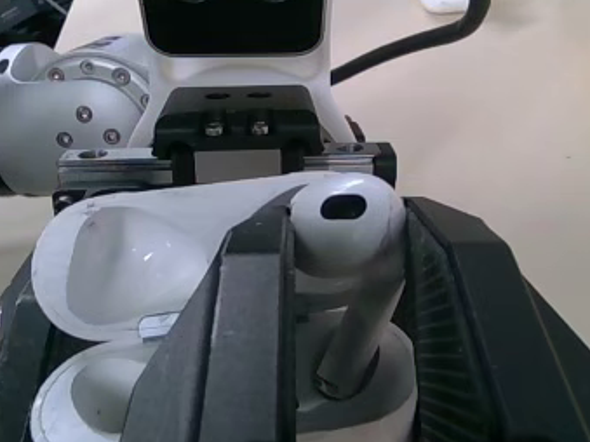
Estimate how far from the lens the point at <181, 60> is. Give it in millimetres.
160 millimetres from the camera.
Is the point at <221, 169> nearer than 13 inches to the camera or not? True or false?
true
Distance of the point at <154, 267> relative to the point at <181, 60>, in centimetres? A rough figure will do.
Around 7 centimetres.
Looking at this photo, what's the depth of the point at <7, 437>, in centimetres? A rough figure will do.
The point at <7, 437> sits about 10 centimetres away.
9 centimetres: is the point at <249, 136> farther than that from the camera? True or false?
true
